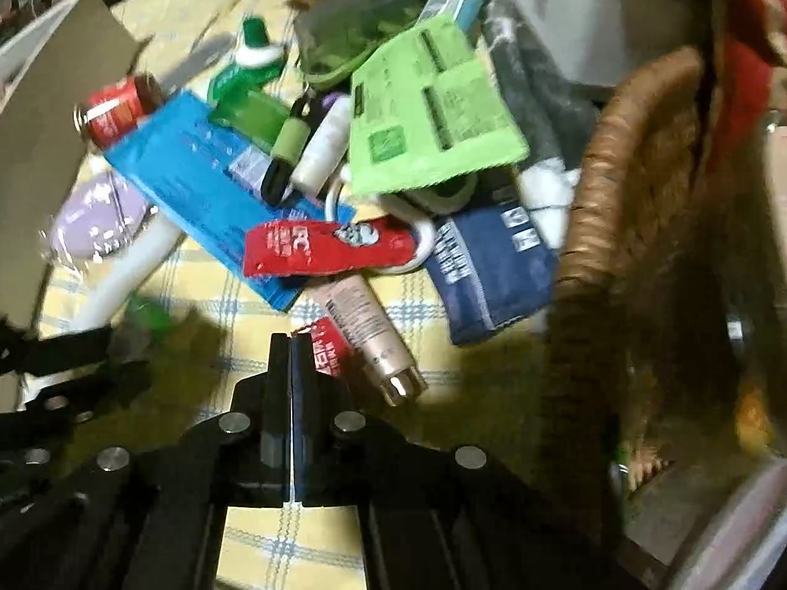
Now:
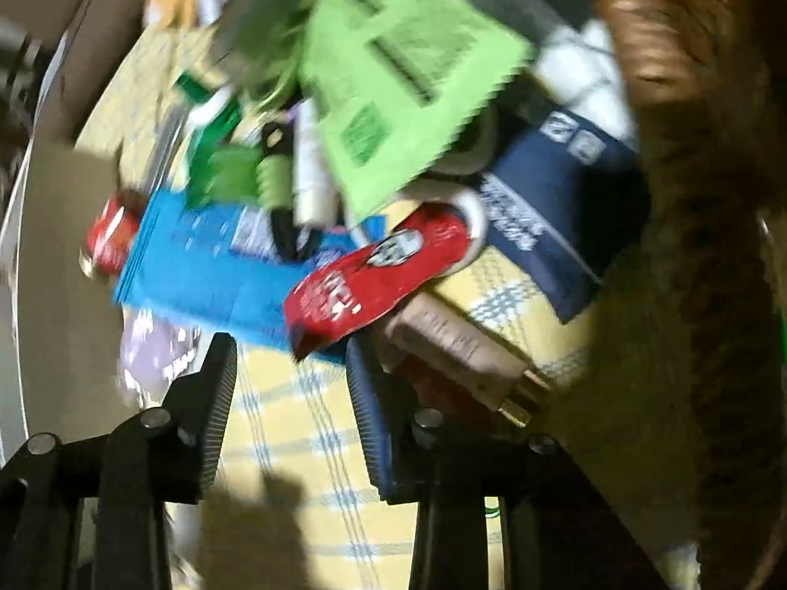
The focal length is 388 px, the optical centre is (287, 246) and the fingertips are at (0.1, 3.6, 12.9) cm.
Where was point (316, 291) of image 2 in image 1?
[283, 233]
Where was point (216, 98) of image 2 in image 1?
[267, 51]
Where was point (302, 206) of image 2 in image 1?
[300, 169]
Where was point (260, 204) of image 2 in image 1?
[269, 150]
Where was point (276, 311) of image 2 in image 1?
[239, 234]
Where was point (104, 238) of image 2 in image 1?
[105, 106]
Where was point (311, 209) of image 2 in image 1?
[306, 175]
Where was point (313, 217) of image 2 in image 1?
[305, 181]
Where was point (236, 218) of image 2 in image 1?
[242, 150]
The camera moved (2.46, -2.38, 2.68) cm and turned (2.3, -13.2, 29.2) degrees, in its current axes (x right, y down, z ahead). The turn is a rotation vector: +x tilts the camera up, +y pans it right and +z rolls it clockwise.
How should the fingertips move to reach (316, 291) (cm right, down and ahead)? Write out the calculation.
Match in image 1: (283, 233)
Lens distortion: small
With the camera's turn undone = (283, 233) rotated by (-2.3, 13.2, -29.2) degrees = (368, 229)
Parallax in y = 229 - 291 = -62 px
Pixels from centre = 229 - 246 = -17 px
Depth = (focal length × move down - pixels from centre × move ahead) / parallax = (388 × (-2.38) - (-17) × 2.68) / (-62) = (-923.44 - (-45.56)) / (-62) = -877.88 / (-62) = 14.2 cm
Right of the camera = (x - centre x) × depth / focal length = (316 - 287) × 14.2 / 388 = 1.1 cm
Down from the camera = (y - centre y) × depth / focal length = (291 - 246) × 14.2 / 388 = 1.6 cm
From the fingertips = (right, down, depth) - fingertips = (1.1, 1.6, 14.2) - (0.1, 3.6, 12.9) = (1.0, -2.0, 1.3) cm
Would the fingertips close on that exact spot? no
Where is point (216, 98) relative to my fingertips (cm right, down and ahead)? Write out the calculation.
Match in image 1: (267, 51)
Lens distortion: too large to triangulate
Depth ≈ 23.0 cm
Right of the camera ≈ -4.5 cm
Down from the camera ≈ -9.3 cm
From the fingertips = (right, down, depth) - fingertips = (-4.5, -9.3, 23.0) - (0.1, 3.6, 12.9) = (-4.6, -12.9, 10.1) cm
Would the fingertips close on that exact spot? no
